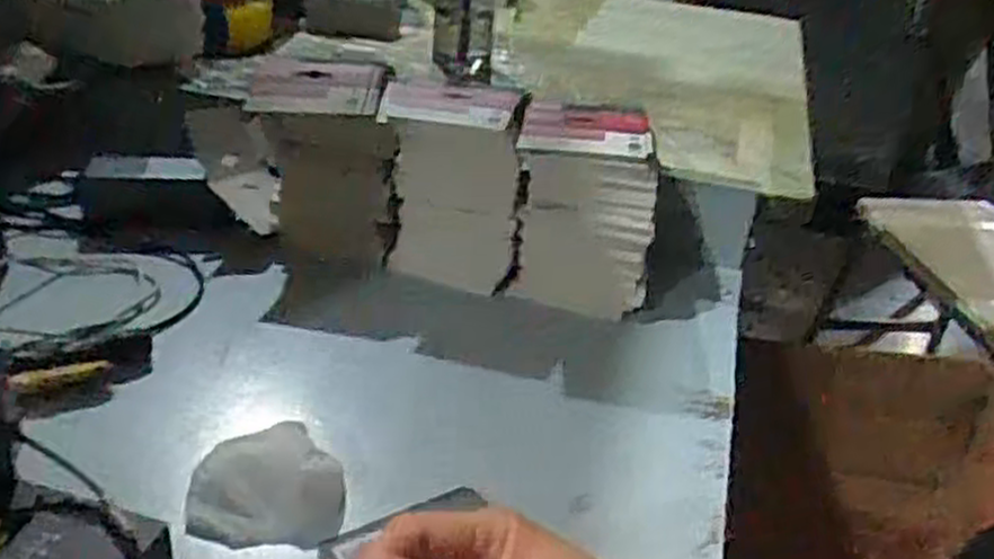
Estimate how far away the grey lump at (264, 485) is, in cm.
53.8
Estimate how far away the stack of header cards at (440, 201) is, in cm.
79.7
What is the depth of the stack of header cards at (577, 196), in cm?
76.8
